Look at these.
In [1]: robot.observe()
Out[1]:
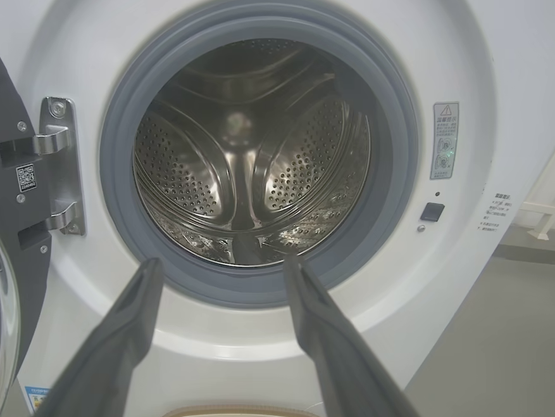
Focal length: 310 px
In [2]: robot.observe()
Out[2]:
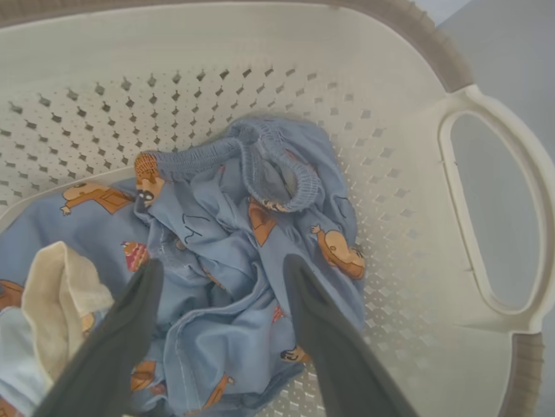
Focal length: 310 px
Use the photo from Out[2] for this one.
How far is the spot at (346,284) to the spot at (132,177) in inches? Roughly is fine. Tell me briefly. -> Just about 6 inches.
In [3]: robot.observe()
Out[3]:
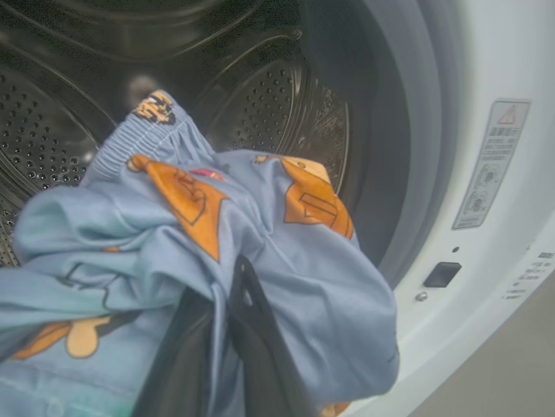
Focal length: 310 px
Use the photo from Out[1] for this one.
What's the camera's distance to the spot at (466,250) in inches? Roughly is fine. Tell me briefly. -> Estimated at 15 inches.
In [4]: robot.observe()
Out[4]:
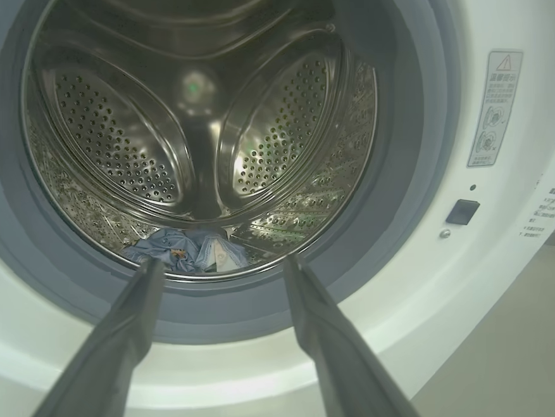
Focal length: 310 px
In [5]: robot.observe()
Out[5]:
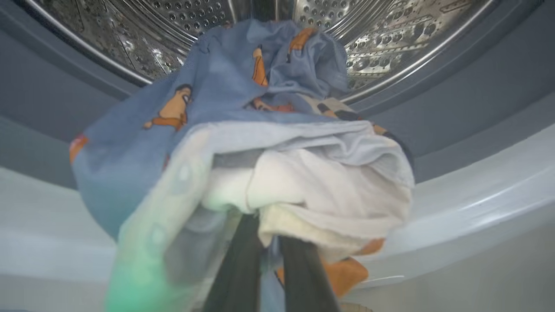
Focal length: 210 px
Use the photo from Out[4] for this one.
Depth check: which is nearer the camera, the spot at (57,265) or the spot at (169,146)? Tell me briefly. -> Looks like the spot at (57,265).
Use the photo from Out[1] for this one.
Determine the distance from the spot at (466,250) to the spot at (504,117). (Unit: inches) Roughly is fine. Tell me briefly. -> Around 6 inches, point to point.
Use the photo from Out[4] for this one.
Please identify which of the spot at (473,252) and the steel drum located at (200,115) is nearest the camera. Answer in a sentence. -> The spot at (473,252) is in front.
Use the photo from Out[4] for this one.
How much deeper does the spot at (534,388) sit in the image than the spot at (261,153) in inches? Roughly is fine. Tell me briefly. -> 7 inches, approximately.
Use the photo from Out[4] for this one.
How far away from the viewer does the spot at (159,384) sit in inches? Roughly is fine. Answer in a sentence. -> The camera is 11 inches from the spot at (159,384).
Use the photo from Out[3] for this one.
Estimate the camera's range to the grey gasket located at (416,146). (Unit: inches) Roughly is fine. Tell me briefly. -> About 6 inches.
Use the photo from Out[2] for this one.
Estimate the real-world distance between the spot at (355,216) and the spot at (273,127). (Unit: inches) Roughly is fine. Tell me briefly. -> Estimated: 3 inches.
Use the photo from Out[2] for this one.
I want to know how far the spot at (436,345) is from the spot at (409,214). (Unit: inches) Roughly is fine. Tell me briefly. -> Around 3 inches, point to point.
